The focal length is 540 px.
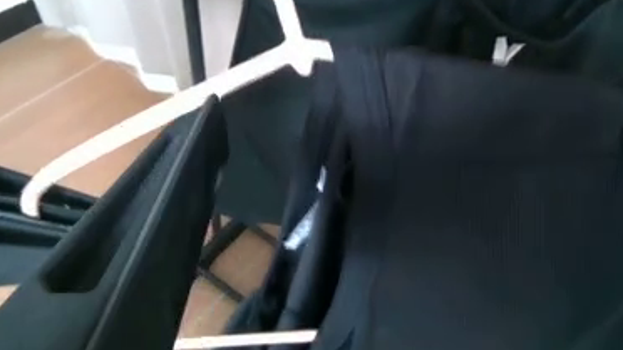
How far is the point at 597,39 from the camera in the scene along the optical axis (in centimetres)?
44.4

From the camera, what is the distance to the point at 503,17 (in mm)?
471

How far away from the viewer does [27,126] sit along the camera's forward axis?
1.54 meters

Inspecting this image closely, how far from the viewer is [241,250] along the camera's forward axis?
4.508 ft

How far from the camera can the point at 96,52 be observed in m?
1.74

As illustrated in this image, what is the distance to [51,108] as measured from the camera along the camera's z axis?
1.59m

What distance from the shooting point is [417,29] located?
453 mm

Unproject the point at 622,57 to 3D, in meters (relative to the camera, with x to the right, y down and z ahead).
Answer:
(0.292, -0.110, 0.464)

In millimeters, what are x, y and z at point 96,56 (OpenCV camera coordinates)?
(-652, -367, 1727)

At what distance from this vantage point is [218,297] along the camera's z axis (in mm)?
1264

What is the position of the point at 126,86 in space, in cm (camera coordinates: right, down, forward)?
(-54.1, -26.5, 166.5)

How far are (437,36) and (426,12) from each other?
0.88 inches

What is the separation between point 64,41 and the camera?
69.02 inches
